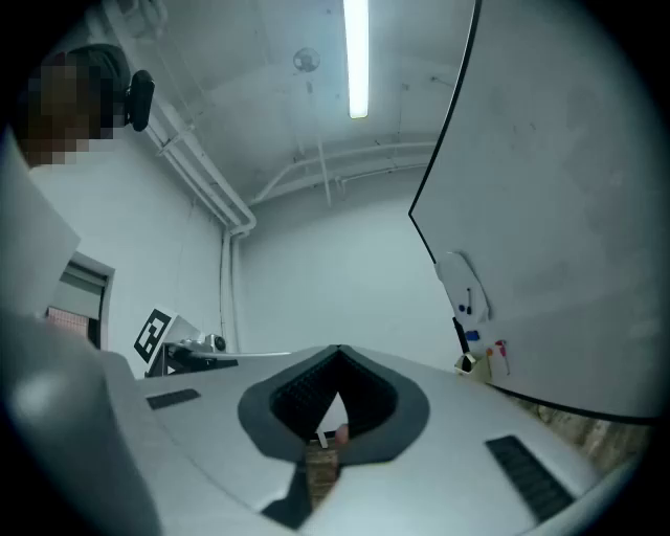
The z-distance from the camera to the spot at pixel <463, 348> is 0.56 metres.
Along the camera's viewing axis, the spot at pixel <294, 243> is 2.22 metres out.
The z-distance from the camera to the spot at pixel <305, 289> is 1.94 metres.
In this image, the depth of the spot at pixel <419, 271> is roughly 1.92 metres.
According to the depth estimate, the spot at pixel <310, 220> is 2.36 metres from the camera.
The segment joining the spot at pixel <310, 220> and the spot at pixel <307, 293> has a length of 1.14 metres.
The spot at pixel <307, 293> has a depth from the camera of 1.92 metres.
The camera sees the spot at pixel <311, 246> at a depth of 2.18 metres.
